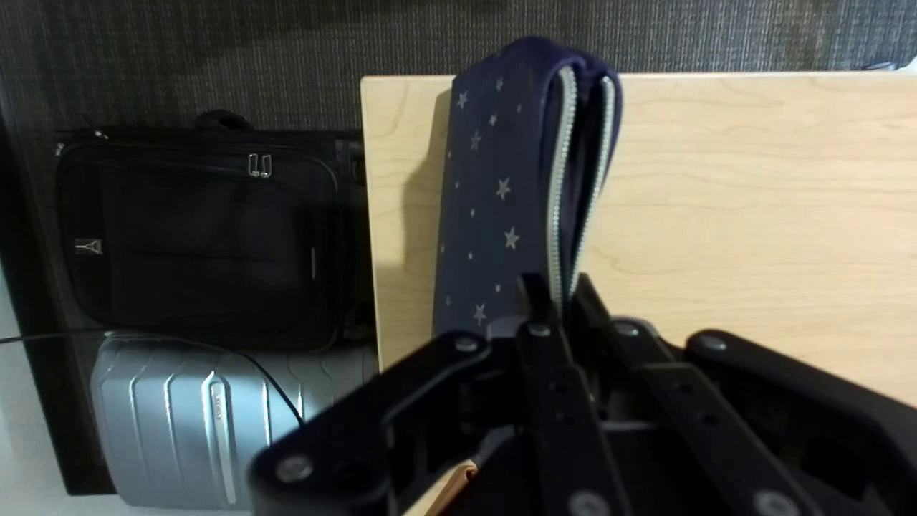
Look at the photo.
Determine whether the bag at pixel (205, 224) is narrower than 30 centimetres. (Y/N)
N
